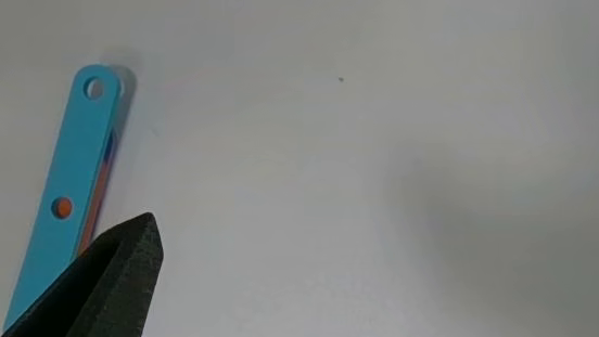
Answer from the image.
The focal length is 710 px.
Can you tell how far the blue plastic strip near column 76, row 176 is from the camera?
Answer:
~11.1 in
